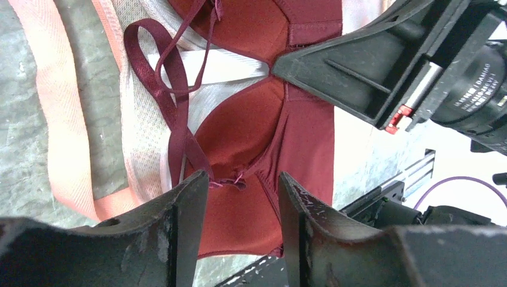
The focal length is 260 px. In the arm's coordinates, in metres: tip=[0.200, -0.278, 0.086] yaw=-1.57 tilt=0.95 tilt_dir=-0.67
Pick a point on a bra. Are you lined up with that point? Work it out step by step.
Bra: pixel (265, 136)
Where the gripper would land if it went straight down: (200, 159)
Gap right in the image ≈ 0.048 m
Gap up in the image ≈ 0.015 m
Image right, in the arm's axes = (cos(yaw), sin(yaw)) = (cos(-1.57), sin(-1.57)) = (0.001, -1.000)
Image up, in the arm's axes = (-sin(yaw), cos(yaw)) = (1.000, 0.001)
Move = gap right × image right + gap up × image up = 0.048 × (0.001, -1.000) + 0.015 × (1.000, 0.001) = (0.015, -0.048) m
Goal = tip + move = (0.200, -0.278) + (0.015, -0.048) = (0.215, -0.326) m
Distance to move = √(0.015² + (-0.048)²) = 0.050 m
Lined up (within 0.02 m)? 0.050 ≥ 0.02, so no
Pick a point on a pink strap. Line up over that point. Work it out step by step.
Pink strap: pixel (69, 173)
Where the gripper would land if it went straight down: (200, 159)
Gap right in the image ≈ -0.075 m
Gap up in the image ≈ -0.002 m
Image right, in the arm's axes = (cos(yaw), sin(yaw)) = (cos(-1.57), sin(-1.57)) = (0.001, -1.000)
Image up, in the arm's axes = (-sin(yaw), cos(yaw)) = (1.000, 0.001)
Move = gap right × image right + gap up × image up = -0.075 × (0.001, -1.000) + (-0.002) × (1.000, 0.001) = (-0.002, 0.075) m
Goal = tip + move = (0.200, -0.278) + (-0.002, 0.075) = (0.198, -0.203) m
Distance to move = √((-0.002)² + 0.075²) = 0.075 m
Lined up before moving (within 0.02 m)? 0.075 ≥ 0.02, so no
